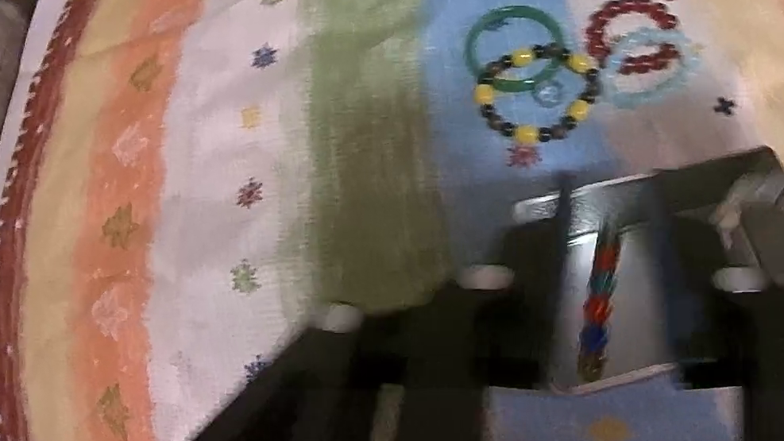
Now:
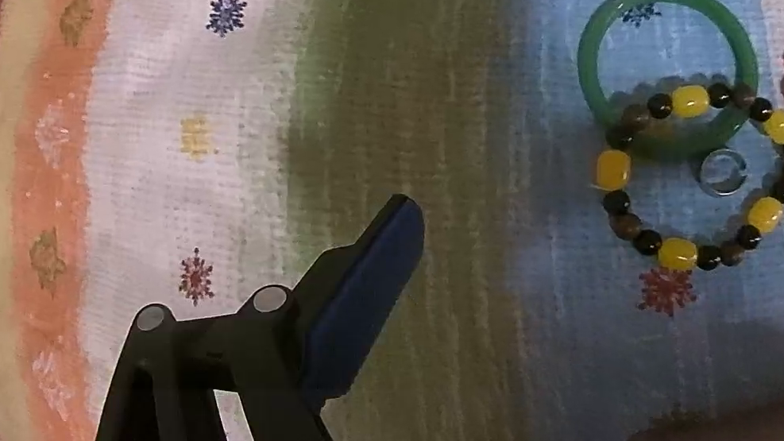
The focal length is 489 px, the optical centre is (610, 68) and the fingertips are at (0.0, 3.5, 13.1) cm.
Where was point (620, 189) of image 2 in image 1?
[488, 103]
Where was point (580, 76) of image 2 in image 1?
[466, 59]
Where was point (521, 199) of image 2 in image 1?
[438, 117]
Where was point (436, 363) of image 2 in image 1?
[394, 204]
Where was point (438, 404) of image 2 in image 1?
[395, 227]
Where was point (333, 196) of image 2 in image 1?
[336, 131]
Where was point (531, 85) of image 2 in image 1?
[440, 66]
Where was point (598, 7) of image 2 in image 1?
[473, 25]
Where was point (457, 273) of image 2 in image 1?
[405, 157]
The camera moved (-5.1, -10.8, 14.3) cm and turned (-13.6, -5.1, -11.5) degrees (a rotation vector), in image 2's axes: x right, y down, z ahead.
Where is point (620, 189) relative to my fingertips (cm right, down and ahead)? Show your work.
Same point in image 1: (488, 103)
Lens distortion: small
Without the rotation = (488, 103) rotated by (13.6, 5.1, 11.5) degrees = (539, -34)
Shift in y = -34 - 189 = -223 px
Pixels from centre = -34 - 68 = -102 px
Depth = (focal length * move down - pixels from centre * move ahead) / shift = (489 * (-10.8) - (-102) * 14.3) / (-223) = (-5281.2 - (-1458.6)) / (-223) = -3822.6 / (-223) = 17.1 cm
Right of the camera = (x - centre x) * depth / focal length = (620 - 610) * 17.1 / 489 = 0.3 cm
Down from the camera = (y - centre y) * depth / focal length = (189 - 68) * 17.1 / 489 = 4.2 cm
From the fingertips = (right, down, depth) - fingertips = (0.3, 4.2, 17.1) - (0.0, 3.5, 13.1) = (0.3, 0.7, 4.0) cm
Between the fingers? no
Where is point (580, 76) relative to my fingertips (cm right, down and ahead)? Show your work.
Same point in image 1: (466, 59)
Lens distortion: small
Without the rotation = (466, 59) rotated by (13.6, 5.1, 11.5) degrees = (524, -83)
Shift in y = -83 - 76 = -159 px
Pixels from centre = -83 - 68 = -151 px
Depth = (focal length * move down - pixels from centre * move ahead) / shift = (489 * (-10.8) - (-151) * 14.3) / (-159) = (-5281.2 - (-2159.3)) / (-159) = -3121.9 / (-159) = 19.6 cm
Right of the camera = (x - centre x) * depth / focal length = (580 - 610) * 19.6 / 489 = -1.2 cm
Down from the camera = (y - centre y) * depth / focal length = (76 - 68) * 19.6 / 489 = 0.3 cm
From the fingertips = (right, down, depth) - fingertips = (-1.2, 0.3, 19.6) - (0.0, 3.5, 13.1) = (-1.2, -3.2, 6.5) cm
Between the fingers? no
